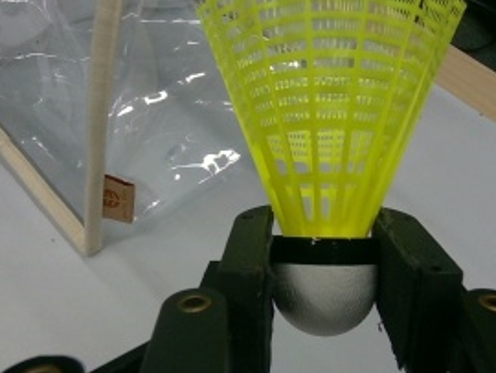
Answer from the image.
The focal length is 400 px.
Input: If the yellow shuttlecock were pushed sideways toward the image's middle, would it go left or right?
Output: Left
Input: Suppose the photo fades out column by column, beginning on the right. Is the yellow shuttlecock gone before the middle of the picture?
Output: Yes
